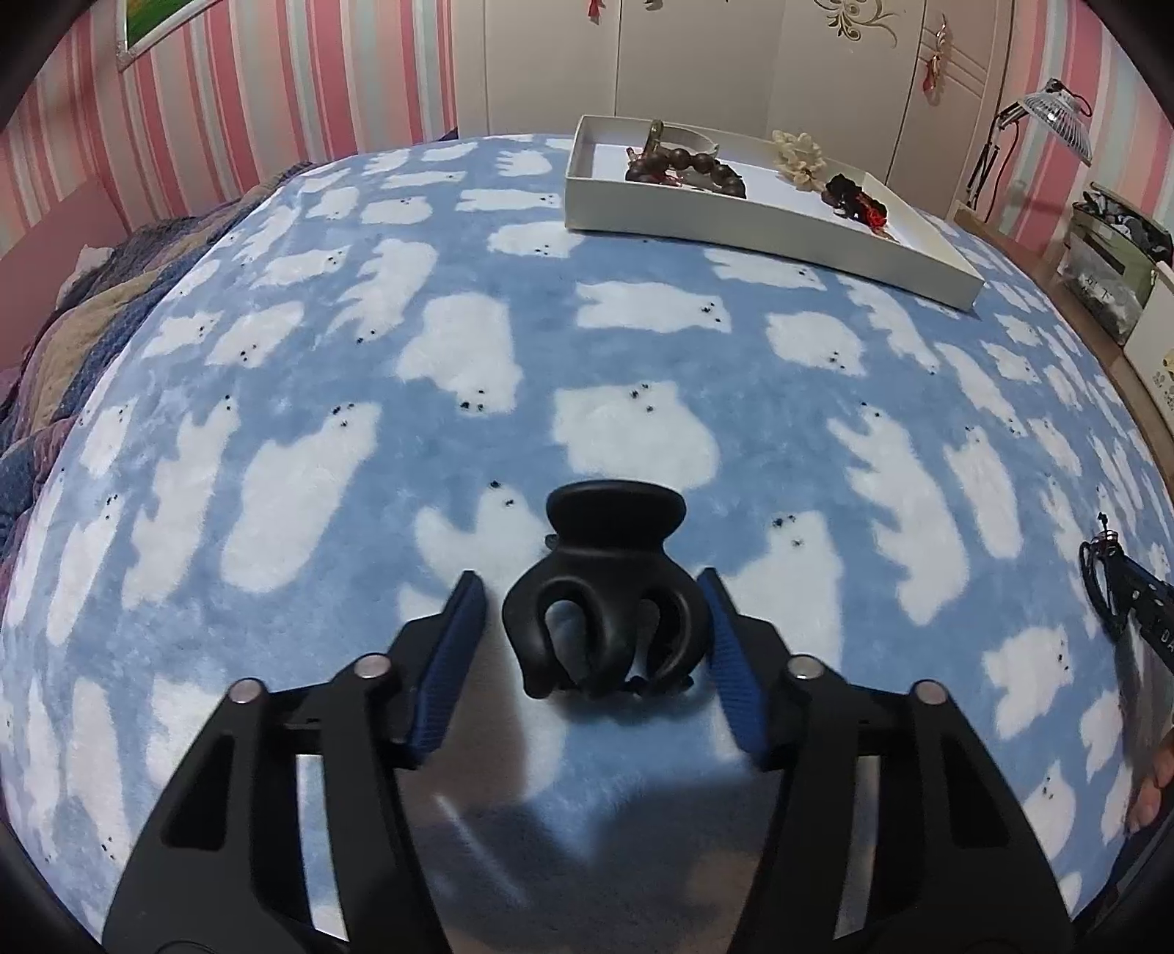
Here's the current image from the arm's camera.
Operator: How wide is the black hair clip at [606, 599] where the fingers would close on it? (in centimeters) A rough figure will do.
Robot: 4 cm
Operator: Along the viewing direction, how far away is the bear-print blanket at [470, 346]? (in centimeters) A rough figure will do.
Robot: It's roughly 18 cm from the lens.
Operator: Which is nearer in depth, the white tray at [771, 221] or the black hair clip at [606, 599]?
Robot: The black hair clip, I think.
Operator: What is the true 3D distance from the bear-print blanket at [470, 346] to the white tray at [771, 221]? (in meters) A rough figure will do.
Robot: 0.20 m
